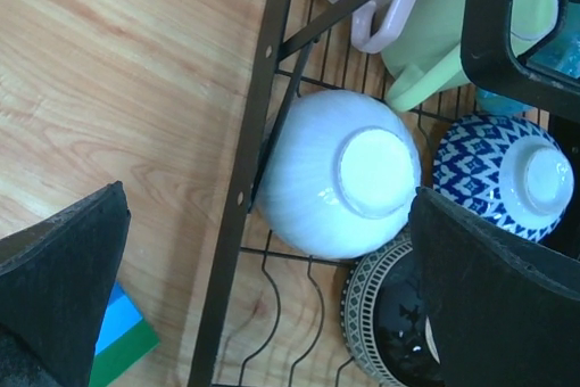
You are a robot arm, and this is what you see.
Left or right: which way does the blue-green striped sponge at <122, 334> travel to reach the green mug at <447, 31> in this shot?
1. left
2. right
2
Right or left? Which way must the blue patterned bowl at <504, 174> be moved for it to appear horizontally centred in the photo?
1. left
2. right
1
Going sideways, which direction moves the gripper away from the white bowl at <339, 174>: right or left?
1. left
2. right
1
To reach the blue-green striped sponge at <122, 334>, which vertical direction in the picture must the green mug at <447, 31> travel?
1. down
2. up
1
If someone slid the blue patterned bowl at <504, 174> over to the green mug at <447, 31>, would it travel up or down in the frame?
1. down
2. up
2
